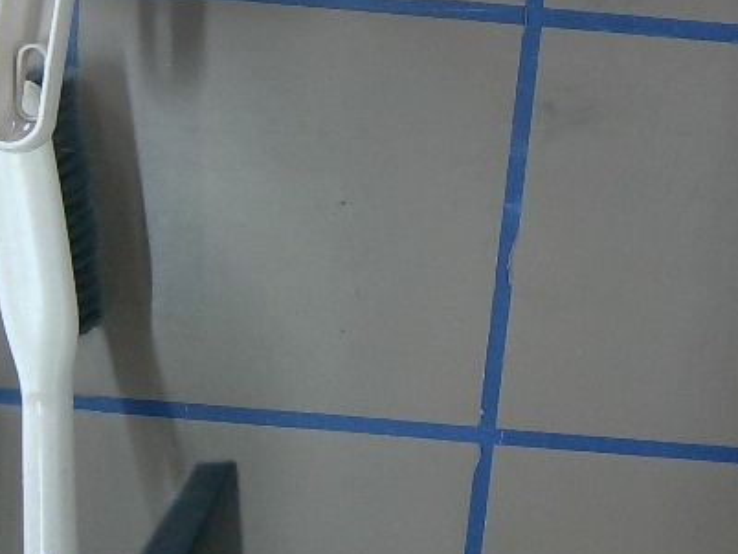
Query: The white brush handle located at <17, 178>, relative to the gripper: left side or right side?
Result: Confirmed: left.
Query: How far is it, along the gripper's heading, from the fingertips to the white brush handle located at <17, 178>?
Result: Around 25.2 cm to go.
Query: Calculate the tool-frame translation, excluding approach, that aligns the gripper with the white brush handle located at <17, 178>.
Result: Go 21.2 cm to the left and 3.0 cm up.
